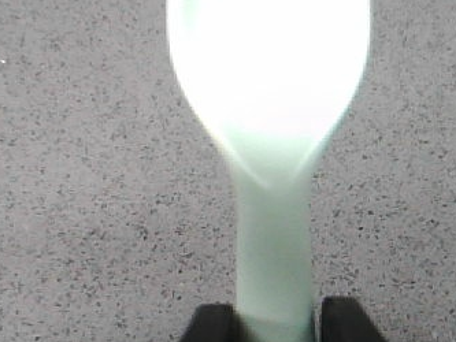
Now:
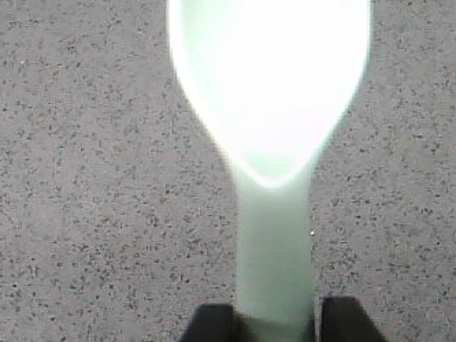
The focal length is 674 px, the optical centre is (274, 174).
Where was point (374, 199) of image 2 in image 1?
[377, 209]
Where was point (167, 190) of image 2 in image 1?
[158, 200]
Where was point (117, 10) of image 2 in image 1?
[103, 4]
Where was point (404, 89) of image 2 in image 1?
[410, 90]
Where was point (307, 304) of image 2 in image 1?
moved
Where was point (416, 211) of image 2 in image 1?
[422, 222]
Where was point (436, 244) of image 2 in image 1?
[443, 257]
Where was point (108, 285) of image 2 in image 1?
[95, 303]
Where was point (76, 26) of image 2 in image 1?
[59, 22]
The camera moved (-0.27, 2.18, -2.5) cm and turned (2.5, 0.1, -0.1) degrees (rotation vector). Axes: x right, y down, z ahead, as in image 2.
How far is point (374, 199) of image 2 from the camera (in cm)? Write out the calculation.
In image 1: (377, 209)
Lens distortion: small
With the camera's turn undone = (377, 209) rotated by (-2.5, -0.1, 0.1) degrees = (376, 239)
Shift in y = 239 - 199 = 40 px
Pixels from centre = 239 - 174 = 65 px
Depth = (focal length * move down - pixels from centre * move ahead) / shift = (674 * 2.18 - 65 * (-2.5)) / 40 = (1469.32 - (-162.5)) / 40 = 1631.82 / 40 = 40.8 cm
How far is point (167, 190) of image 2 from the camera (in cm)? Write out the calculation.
In image 1: (158, 200)
Lens distortion: small
With the camera's turn undone = (158, 200) rotated by (-2.5, -0.1, 0.1) degrees = (156, 229)
Shift in y = 229 - 190 = 39 px
Pixels from centre = 229 - 174 = 55 px
Depth = (focal length * move down - pixels from centre * move ahead) / shift = (674 * 2.18 - 55 * (-2.5)) / 39 = (1469.32 - (-137.5)) / 39 = 1606.82 / 39 = 41.2 cm
